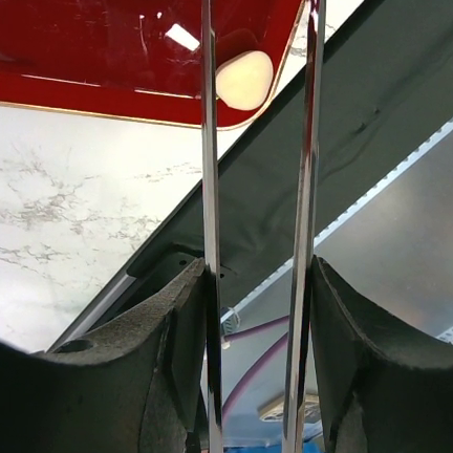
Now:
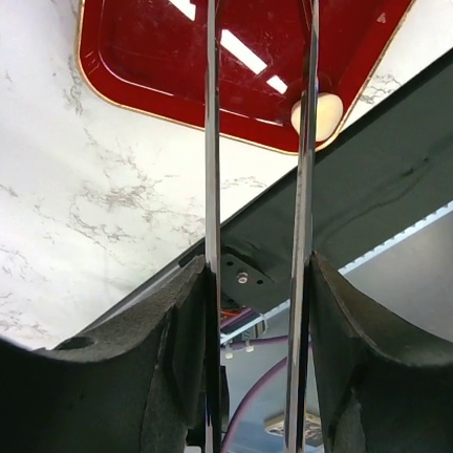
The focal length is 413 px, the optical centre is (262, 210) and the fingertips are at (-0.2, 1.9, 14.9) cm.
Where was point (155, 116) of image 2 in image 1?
[49, 110]
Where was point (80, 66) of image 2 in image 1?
out of view
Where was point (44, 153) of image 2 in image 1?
out of view
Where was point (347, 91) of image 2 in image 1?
[274, 45]
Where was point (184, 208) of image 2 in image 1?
[116, 211]
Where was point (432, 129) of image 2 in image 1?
[378, 76]
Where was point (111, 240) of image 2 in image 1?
[41, 261]
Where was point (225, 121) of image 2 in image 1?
[142, 103]
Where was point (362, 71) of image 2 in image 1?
[286, 18]
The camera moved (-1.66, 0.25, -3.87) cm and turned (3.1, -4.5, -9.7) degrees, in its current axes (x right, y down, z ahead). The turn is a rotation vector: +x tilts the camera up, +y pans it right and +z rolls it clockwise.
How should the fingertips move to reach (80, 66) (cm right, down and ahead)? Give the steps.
Match in image 1: out of view, so can't triangulate
Depth by eye: about 23.1 cm
Right of the camera = (x - centre x) * depth / focal length = (80 - 262) * 23.1 / 413 = -10.2 cm
Down from the camera = (y - centre y) * depth / focal length = (66 - 210) * 23.1 / 413 = -8.1 cm
From the fingertips = (right, down, depth) - fingertips = (-10.2, -8.1, 23.1) - (-0.2, 1.9, 14.9) = (-10.0, -10.0, 8.2) cm
Between the fingers? no
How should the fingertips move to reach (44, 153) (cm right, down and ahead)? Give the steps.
Match in image 1: out of view, so can't triangulate
Depth by eye: about 29.3 cm
Right of the camera = (x - centre x) * depth / focal length = (44 - 262) * 29.3 / 413 = -15.5 cm
Down from the camera = (y - centre y) * depth / focal length = (153 - 210) * 29.3 / 413 = -4.0 cm
From the fingertips = (right, down, depth) - fingertips = (-15.5, -4.0, 29.3) - (-0.2, 1.9, 14.9) = (-15.3, -5.9, 14.4) cm
Between the fingers? no
